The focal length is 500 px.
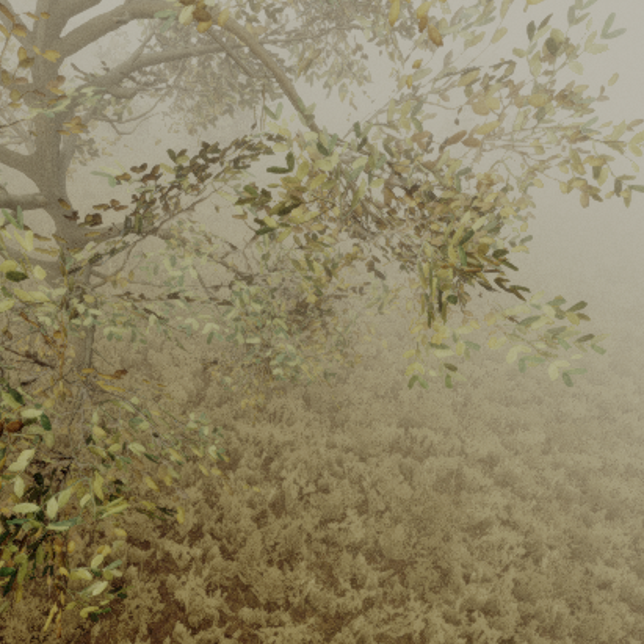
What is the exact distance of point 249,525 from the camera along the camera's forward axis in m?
6.66

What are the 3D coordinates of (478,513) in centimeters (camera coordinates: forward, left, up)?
(769, -230, -290)

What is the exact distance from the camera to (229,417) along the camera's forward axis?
8.18 meters

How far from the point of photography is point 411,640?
242 inches

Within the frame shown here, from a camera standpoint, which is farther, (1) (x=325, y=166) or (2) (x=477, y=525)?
(2) (x=477, y=525)

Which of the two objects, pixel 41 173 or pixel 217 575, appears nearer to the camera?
pixel 217 575

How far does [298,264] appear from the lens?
4.99 m

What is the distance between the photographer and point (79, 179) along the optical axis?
50.3 ft

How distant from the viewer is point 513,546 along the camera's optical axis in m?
7.34

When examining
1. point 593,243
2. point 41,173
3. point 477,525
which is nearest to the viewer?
point 41,173

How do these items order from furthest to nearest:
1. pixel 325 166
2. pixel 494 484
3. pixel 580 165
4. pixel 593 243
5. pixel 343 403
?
pixel 593 243 > pixel 343 403 > pixel 494 484 > pixel 580 165 > pixel 325 166

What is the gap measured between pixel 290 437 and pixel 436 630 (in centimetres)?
323

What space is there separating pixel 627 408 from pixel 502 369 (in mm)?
2999

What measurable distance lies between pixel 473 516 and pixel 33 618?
6.19m

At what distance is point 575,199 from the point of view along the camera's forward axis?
1169 inches

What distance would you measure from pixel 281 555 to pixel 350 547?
943 mm

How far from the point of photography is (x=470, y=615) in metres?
6.58

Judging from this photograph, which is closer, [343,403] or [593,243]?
[343,403]

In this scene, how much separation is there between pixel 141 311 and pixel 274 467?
324cm

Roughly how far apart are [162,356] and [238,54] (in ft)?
17.0

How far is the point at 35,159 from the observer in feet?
20.5

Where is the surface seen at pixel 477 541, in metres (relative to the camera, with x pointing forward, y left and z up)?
(7.50, -2.23, -3.25)

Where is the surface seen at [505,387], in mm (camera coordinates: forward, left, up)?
(11106, -3797, -1444)
